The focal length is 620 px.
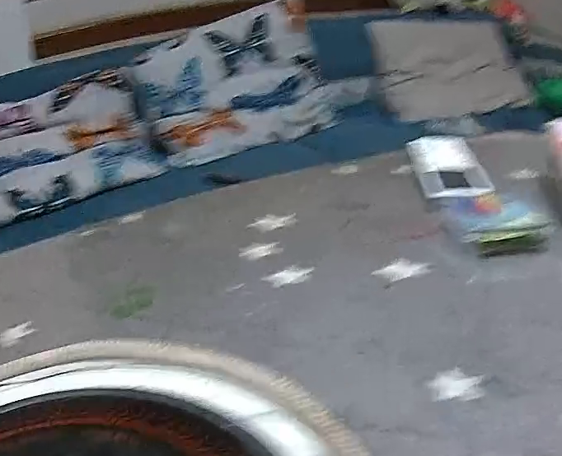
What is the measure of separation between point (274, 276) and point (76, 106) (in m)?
1.365

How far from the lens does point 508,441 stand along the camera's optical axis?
0.708 ft

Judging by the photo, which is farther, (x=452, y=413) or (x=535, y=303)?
(x=535, y=303)

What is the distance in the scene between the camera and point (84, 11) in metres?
2.255

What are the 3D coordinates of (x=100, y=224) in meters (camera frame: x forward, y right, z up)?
(0.463, -0.139, 0.007)

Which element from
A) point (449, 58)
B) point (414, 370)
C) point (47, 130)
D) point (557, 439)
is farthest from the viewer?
point (449, 58)

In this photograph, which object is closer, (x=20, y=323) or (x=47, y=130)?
(x=20, y=323)

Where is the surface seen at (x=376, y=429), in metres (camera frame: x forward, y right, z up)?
(0.231, 0.038, -0.079)

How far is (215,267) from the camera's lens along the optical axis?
14.69 inches

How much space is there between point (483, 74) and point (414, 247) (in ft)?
6.181

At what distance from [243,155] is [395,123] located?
512 millimetres

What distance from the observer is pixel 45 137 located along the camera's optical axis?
151.1 centimetres

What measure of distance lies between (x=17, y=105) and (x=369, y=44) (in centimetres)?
118.4

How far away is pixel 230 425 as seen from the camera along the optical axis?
0.245 meters

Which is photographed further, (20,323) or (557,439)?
(20,323)

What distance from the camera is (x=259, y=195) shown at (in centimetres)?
47.6

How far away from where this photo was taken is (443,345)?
0.279 m

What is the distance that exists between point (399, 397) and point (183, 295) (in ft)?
0.493

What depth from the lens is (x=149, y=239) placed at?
422 mm

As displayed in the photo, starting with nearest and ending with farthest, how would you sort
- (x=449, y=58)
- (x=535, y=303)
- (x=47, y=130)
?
1. (x=535, y=303)
2. (x=47, y=130)
3. (x=449, y=58)

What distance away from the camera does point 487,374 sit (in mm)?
254

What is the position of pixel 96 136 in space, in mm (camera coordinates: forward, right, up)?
(1550, -477, 255)

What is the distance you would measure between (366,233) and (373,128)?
147.8 cm
